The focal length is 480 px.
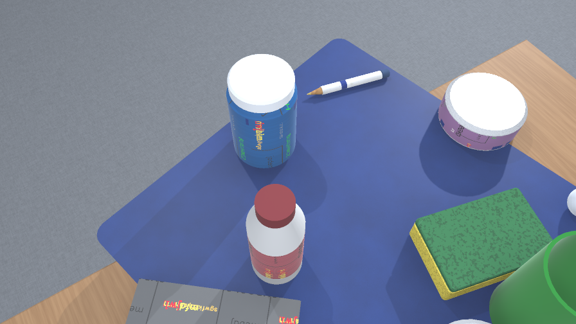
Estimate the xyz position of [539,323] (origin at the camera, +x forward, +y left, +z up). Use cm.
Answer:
(35.5, -18.4, -11.8)

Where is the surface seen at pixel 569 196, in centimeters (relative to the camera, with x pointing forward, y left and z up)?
(46.8, -27.2, -3.3)

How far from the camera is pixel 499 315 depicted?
1.327ft

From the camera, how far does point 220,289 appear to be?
42.3cm

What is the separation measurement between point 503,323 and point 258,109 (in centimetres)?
27.1

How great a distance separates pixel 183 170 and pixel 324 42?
3.684 ft

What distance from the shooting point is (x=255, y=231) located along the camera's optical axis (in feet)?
1.196

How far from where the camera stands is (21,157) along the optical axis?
1.294 m

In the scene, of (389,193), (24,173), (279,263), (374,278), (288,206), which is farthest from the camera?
(24,173)

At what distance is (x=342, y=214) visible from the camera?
1.550ft

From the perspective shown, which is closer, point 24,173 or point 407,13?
point 24,173

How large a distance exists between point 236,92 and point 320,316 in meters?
0.207

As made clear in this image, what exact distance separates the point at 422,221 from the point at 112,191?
0.988 meters

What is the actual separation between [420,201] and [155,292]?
26.4cm

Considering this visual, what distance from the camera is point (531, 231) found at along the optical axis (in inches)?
16.99

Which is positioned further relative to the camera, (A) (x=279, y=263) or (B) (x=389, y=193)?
(B) (x=389, y=193)

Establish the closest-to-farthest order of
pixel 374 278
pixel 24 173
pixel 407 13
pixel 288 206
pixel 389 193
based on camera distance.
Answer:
pixel 288 206, pixel 374 278, pixel 389 193, pixel 24 173, pixel 407 13

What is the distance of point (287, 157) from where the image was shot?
1.627ft

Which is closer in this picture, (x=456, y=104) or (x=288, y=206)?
(x=288, y=206)

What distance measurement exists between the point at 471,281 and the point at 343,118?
21.6cm

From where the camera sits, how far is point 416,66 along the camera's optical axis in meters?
1.479

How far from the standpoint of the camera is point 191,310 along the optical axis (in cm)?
41.3

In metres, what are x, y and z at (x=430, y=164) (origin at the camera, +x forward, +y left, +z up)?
(0.504, -0.148, -0.002)
